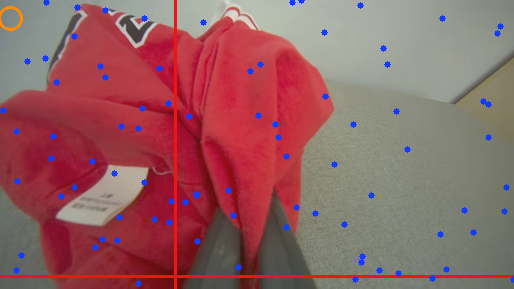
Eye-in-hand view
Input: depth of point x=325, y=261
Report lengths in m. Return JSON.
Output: {"value_m": 0.140}
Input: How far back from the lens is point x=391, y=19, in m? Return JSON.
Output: {"value_m": 0.386}
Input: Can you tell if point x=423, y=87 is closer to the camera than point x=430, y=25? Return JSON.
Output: {"value": false}
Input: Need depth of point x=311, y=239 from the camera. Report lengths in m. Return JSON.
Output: {"value_m": 0.145}
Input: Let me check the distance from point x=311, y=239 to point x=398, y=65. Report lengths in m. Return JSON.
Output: {"value_m": 0.547}
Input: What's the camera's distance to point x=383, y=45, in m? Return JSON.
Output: {"value_m": 0.431}
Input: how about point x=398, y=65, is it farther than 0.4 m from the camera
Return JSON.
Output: {"value": true}
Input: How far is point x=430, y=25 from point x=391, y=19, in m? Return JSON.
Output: {"value_m": 0.103}
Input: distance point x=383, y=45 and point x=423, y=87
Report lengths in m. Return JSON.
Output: {"value_m": 0.219}
